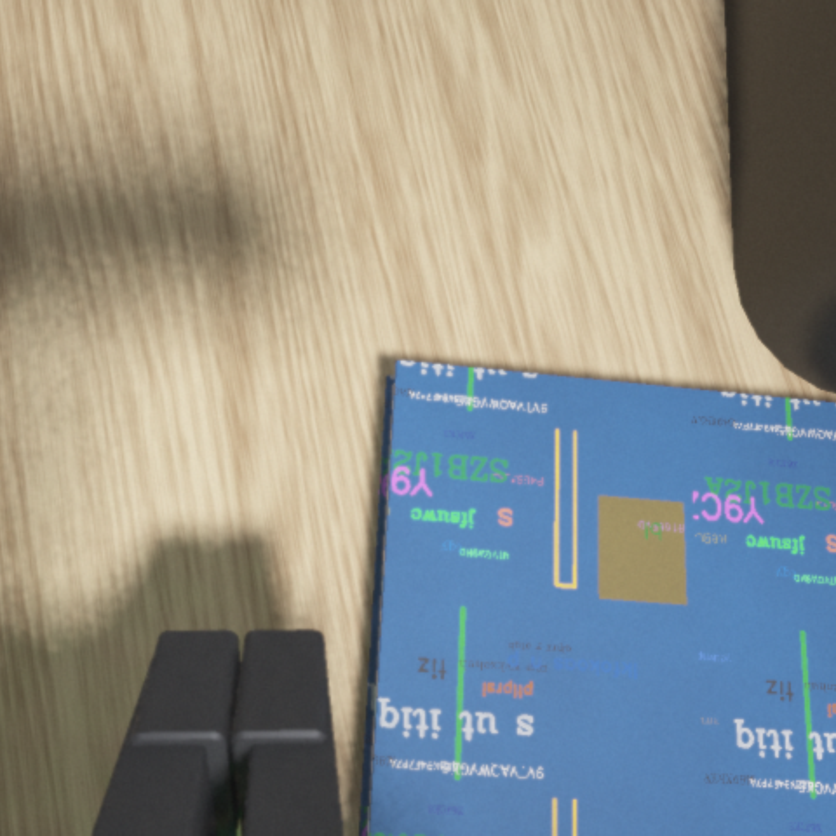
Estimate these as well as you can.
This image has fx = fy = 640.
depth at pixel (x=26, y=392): 132 mm
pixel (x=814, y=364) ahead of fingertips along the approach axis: 62 mm
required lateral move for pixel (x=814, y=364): right
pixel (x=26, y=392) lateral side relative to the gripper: left
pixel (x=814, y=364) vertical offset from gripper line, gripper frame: up 24 mm
